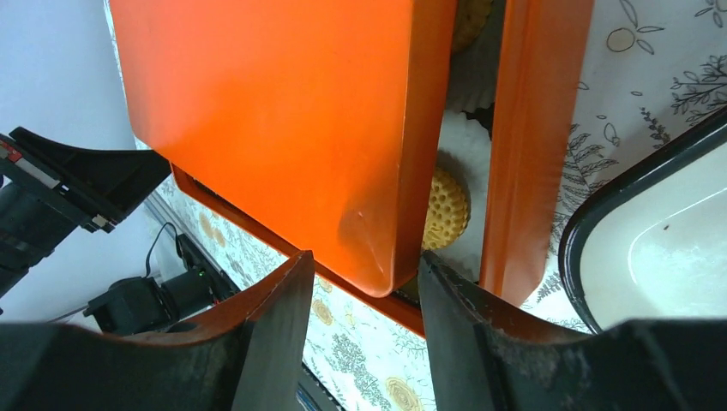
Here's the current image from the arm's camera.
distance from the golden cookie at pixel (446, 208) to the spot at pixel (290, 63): 10 centimetres
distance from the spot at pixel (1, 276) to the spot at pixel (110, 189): 10 centimetres
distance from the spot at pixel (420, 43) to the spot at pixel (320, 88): 4 centimetres
